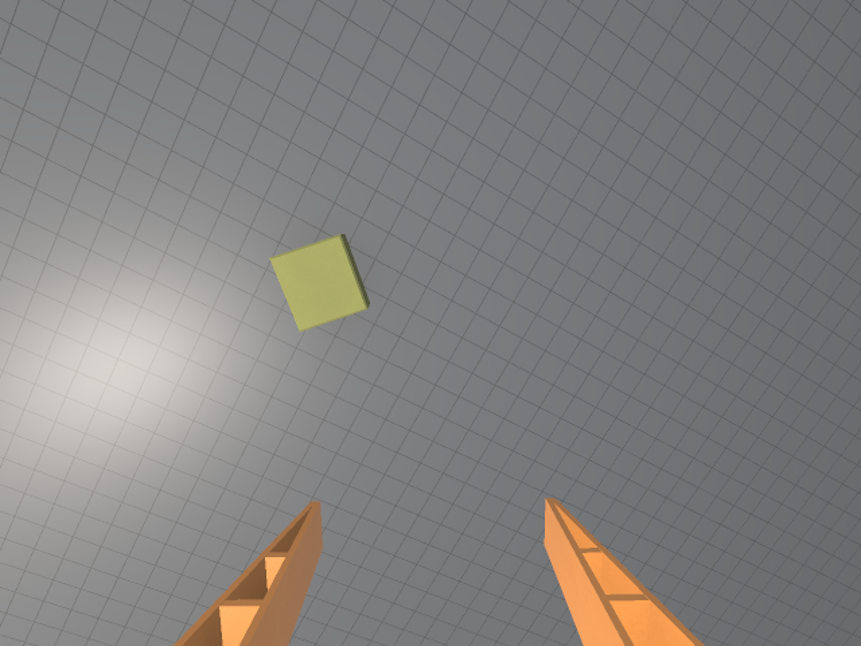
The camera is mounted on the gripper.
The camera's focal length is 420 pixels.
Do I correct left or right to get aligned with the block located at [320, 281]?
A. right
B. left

B.

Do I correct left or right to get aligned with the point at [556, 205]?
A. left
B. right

B.

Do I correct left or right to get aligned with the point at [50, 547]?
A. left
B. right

A.

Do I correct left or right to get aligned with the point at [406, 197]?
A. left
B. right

A.

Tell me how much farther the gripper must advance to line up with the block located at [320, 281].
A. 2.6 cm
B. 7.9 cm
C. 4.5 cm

C.

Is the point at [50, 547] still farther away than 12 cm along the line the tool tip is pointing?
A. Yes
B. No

B.

